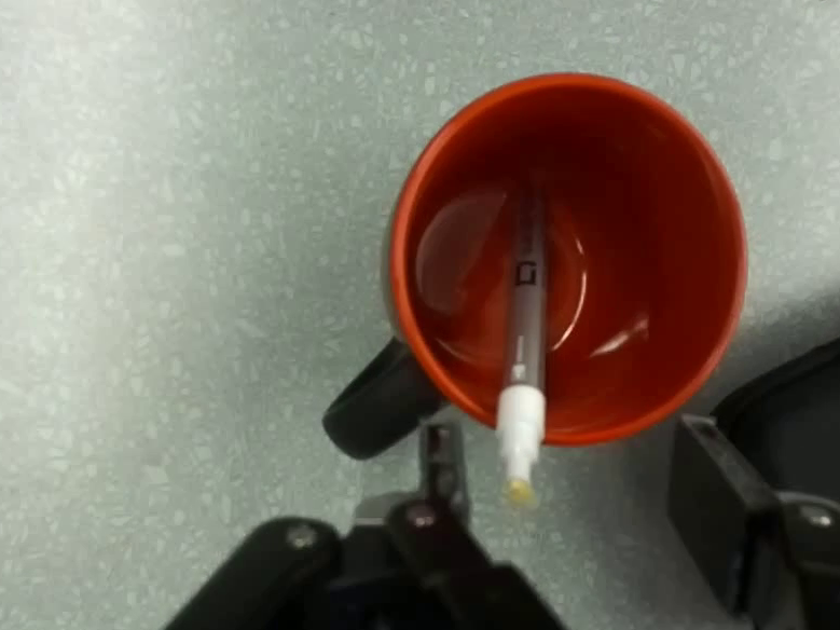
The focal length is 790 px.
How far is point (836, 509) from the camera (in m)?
0.13
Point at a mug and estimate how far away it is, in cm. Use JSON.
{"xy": [643, 273], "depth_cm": 23.4}
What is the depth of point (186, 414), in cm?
26.2
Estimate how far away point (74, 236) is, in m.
0.25
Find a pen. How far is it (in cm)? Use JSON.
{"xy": [525, 327], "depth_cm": 19.9}
